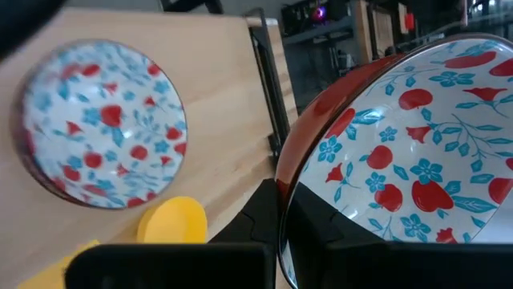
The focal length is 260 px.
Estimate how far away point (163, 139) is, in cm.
23.7
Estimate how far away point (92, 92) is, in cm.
20.8
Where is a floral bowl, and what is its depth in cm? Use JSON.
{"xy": [409, 163], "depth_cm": 14.7}
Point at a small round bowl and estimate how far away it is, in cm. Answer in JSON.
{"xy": [104, 115], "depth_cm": 22.1}
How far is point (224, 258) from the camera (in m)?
0.036
